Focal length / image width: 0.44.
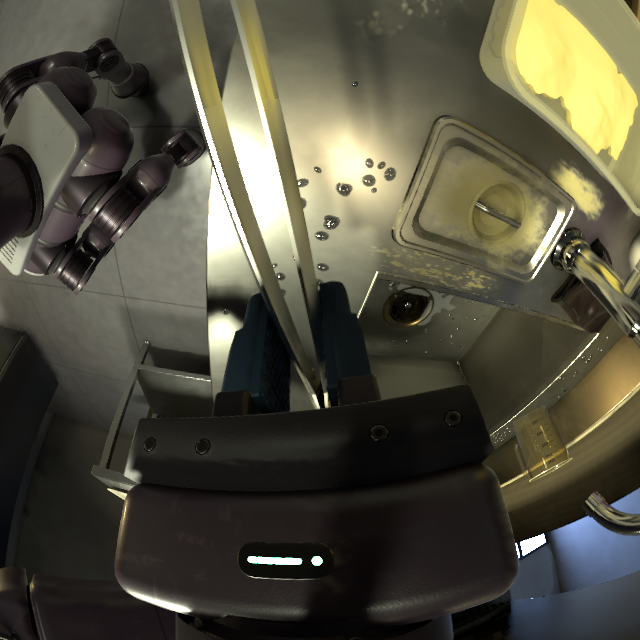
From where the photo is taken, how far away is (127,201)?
1.376 ft

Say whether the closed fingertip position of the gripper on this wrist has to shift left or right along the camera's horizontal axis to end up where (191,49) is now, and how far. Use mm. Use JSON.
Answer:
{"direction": "left", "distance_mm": 29}

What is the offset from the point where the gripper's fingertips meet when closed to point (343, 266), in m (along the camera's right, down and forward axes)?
(0.027, -0.043, 0.094)

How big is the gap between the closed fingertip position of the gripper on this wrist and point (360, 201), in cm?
10.7

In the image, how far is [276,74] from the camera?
0.124 meters

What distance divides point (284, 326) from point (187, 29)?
11.7 cm

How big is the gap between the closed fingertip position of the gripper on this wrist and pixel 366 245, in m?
0.109

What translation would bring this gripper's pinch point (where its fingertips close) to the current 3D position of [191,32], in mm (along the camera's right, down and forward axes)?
(-29, -82, -86)

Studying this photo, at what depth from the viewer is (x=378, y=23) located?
0.331ft

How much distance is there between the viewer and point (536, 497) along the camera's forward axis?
1.573 feet

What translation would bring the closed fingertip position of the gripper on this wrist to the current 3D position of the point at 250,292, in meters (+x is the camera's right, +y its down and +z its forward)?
(-0.052, -0.023, 0.106)

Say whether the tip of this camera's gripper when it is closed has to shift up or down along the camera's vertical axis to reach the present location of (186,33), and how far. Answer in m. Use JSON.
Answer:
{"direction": "up", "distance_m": 0.080}

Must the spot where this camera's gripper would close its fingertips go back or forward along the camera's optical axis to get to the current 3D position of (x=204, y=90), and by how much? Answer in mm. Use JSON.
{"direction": "back", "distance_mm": 72}

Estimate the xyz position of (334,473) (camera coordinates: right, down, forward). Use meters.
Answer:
(0.003, 0.032, 0.054)

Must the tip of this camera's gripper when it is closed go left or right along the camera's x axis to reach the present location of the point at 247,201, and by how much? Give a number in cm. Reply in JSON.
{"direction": "left", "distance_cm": 1.7}

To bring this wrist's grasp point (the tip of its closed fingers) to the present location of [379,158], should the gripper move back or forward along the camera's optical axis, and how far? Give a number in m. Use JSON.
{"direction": "forward", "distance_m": 0.035}

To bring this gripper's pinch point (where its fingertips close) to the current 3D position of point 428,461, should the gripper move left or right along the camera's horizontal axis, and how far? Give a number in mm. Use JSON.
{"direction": "right", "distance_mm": 31}

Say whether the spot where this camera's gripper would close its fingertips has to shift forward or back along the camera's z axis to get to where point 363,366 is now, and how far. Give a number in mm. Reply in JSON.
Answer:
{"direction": "back", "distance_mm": 49}
